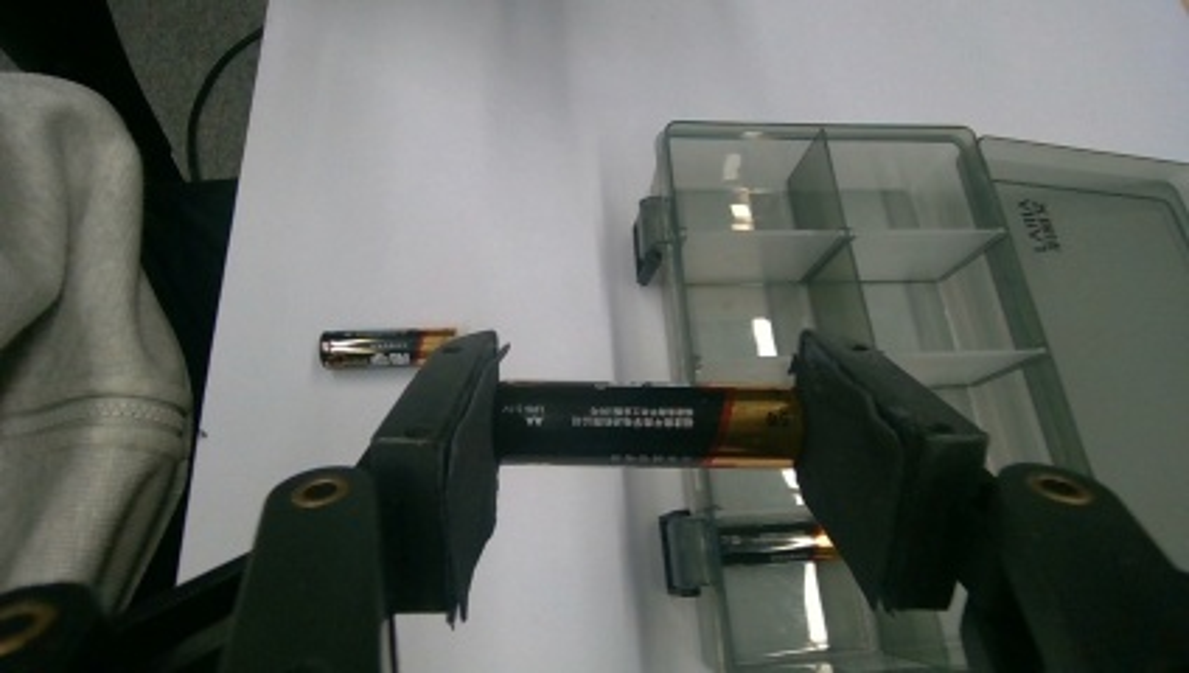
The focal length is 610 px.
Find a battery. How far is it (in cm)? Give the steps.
Position in the image: (567, 424)
Opposite edges: (494, 421), (800, 428)
Size in the image = sqrt((800 - 494)^2 + (428 - 421)^2) = 306 px
True size: about 4.2 cm
Depth = focal length * true size / size in the image = 610 * 4.2 / 306 = 8.4 cm
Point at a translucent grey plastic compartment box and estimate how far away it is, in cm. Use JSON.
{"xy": [985, 253], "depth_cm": 24.1}
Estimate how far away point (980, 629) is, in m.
0.06
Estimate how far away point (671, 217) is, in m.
0.22
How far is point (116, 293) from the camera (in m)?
0.26
